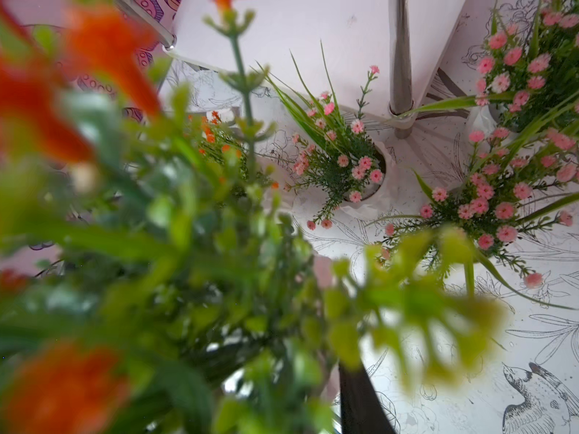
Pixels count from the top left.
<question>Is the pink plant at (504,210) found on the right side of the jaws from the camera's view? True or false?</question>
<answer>True</answer>
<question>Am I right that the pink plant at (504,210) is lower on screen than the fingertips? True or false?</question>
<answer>False</answer>
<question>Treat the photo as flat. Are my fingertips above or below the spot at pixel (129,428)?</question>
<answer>Above</answer>
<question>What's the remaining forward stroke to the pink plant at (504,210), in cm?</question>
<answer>Approximately 8.4 cm</answer>
